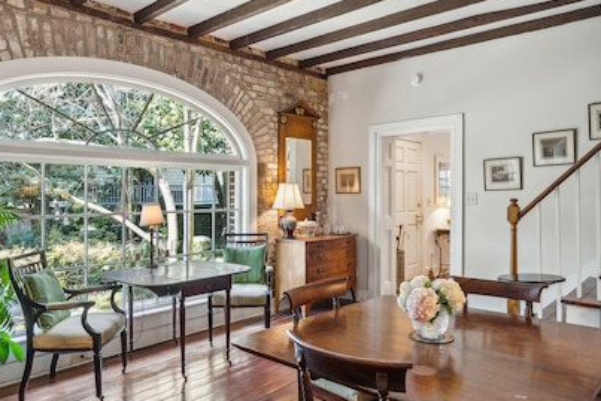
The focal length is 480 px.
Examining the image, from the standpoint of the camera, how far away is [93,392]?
3300 mm

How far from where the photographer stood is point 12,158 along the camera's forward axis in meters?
3.62

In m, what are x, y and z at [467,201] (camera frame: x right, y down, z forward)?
(1.72, 0.01, 4.86)

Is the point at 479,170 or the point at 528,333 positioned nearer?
the point at 528,333

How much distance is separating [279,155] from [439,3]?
92.8 inches

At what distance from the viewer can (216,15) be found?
14.1 feet

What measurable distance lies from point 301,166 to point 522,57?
2.65 m

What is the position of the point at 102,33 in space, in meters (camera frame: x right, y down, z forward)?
(-1.65, -1.39, 4.05)

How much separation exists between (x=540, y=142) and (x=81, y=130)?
4.08 metres

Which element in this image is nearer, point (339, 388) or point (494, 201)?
point (339, 388)

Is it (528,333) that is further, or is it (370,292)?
(370,292)

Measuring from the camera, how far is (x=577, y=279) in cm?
337

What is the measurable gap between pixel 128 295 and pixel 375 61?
364 centimetres

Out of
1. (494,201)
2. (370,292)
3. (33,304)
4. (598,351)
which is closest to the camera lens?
(598,351)

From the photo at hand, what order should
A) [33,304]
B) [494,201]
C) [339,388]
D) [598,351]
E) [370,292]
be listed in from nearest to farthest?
[598,351], [339,388], [33,304], [494,201], [370,292]

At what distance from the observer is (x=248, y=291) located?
165 inches

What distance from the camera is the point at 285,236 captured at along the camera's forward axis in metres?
5.22

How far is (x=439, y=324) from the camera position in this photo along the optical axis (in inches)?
78.6

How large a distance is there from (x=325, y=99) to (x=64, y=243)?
3.49 m

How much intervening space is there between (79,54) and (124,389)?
260 cm

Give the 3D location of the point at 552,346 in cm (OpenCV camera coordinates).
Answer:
(102, 59, 189)

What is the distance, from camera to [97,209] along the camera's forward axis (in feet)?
13.4

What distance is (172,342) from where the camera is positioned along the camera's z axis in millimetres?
4354
